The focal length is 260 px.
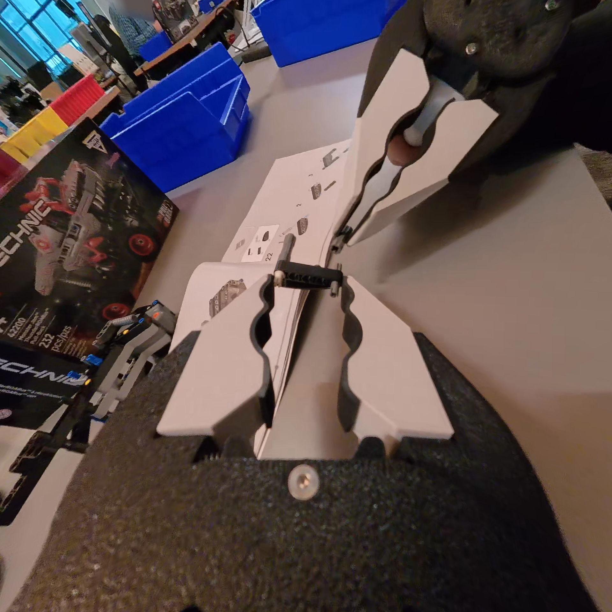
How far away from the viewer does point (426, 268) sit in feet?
0.61

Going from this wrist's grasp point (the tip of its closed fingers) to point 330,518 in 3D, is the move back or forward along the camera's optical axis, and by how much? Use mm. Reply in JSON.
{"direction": "back", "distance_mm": 107}

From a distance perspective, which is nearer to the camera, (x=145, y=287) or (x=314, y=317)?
(x=314, y=317)

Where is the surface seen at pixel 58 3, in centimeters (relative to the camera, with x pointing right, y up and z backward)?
(-384.2, 470.9, -399.1)

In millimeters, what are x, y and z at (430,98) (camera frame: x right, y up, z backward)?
(78, 130, -162)

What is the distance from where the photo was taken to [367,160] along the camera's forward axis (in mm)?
146

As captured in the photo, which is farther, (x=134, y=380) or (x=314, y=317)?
(x=134, y=380)

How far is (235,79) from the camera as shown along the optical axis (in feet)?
1.55

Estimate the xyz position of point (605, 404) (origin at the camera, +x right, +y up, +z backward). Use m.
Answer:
(0.136, -0.044, -0.116)

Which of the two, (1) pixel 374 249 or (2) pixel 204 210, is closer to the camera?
(1) pixel 374 249

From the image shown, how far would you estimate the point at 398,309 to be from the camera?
179 millimetres

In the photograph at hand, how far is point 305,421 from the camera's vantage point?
0.17 m

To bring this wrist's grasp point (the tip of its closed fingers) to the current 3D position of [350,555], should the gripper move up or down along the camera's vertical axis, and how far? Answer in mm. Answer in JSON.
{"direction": "down", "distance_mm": 55}

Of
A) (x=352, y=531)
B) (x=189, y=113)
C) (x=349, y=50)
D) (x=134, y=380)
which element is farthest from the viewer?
(x=349, y=50)

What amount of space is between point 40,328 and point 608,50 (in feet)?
1.54

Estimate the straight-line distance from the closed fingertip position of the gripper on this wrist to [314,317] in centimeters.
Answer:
5.7

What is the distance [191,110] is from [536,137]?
39.4 cm

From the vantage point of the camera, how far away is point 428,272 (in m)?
0.18

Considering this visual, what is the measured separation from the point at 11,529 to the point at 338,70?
70.8 centimetres

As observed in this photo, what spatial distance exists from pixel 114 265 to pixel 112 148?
0.497ft

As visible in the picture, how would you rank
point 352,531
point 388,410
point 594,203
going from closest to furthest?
point 352,531 < point 388,410 < point 594,203

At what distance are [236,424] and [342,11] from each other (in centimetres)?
68.0

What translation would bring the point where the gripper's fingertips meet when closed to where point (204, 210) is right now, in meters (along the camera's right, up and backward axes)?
(-0.149, 0.124, -0.222)

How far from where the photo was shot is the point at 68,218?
0.874ft

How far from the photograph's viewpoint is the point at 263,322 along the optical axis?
105 mm

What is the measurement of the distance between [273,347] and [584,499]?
0.17 m

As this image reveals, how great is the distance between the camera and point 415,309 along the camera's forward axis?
0.17 meters
